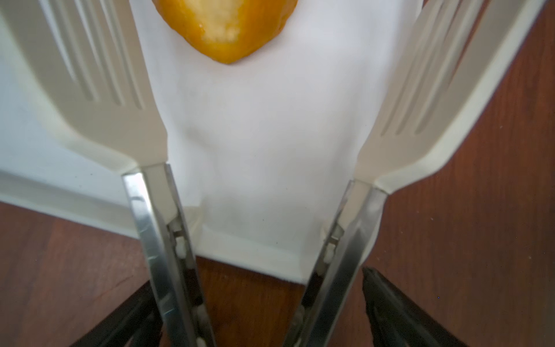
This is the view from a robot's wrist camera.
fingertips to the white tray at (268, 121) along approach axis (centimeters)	4.6
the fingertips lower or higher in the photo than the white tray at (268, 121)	lower
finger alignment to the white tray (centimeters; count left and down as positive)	[+0.0, -6.2]
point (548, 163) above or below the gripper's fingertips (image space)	above
